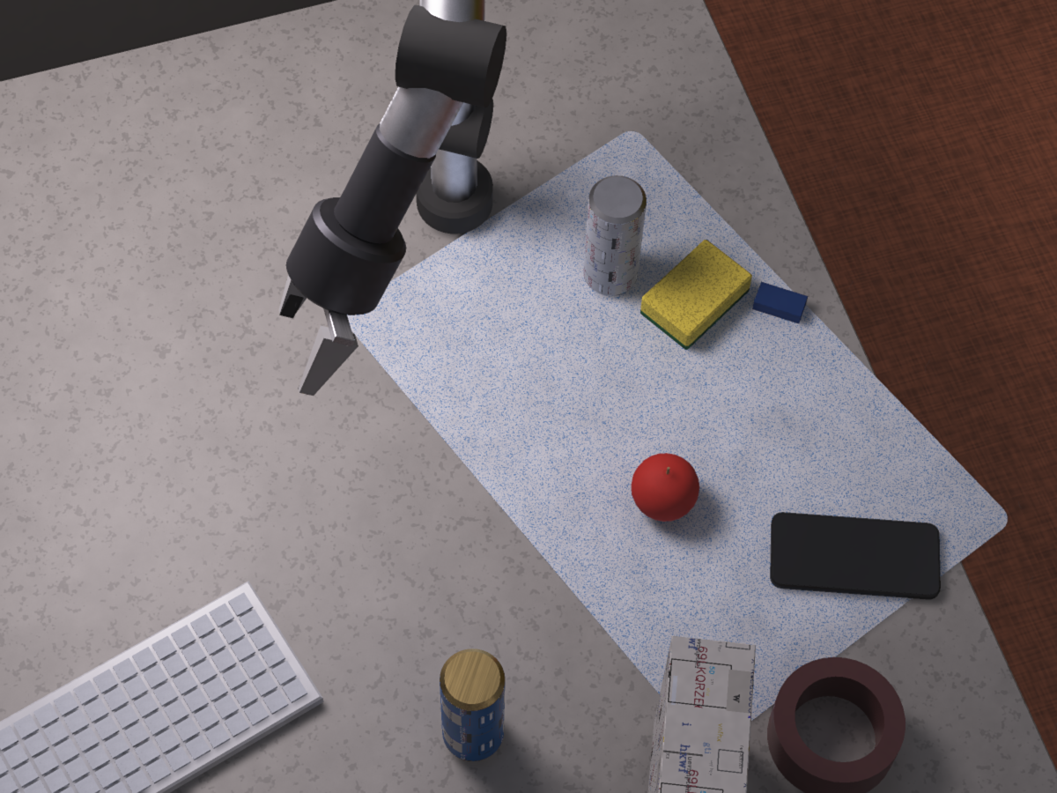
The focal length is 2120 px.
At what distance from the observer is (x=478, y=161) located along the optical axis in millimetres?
2073

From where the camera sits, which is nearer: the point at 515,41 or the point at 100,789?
the point at 100,789

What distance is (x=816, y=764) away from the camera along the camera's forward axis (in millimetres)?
1770

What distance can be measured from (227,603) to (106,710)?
0.140 m

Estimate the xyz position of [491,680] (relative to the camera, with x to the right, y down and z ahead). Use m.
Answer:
(-0.030, 0.229, 1.711)

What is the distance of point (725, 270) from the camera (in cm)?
202.2

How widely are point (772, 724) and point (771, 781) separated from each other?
5.2 centimetres

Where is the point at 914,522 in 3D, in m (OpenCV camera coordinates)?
(0.350, 0.115, 1.922)

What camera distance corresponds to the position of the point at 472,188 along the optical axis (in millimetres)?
2042

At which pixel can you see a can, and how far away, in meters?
(614, 234), 1.941 meters

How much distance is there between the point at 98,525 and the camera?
1.916 metres

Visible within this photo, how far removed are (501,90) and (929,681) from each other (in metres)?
0.739

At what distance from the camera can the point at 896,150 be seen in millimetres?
2869

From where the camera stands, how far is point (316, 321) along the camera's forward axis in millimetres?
2022

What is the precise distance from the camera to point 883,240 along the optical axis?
110.23 inches

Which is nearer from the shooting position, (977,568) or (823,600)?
(823,600)

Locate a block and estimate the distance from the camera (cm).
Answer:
[779,302], 202.3 cm

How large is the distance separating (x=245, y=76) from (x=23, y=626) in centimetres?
62.3

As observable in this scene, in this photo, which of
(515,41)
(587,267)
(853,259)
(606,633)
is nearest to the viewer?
(606,633)
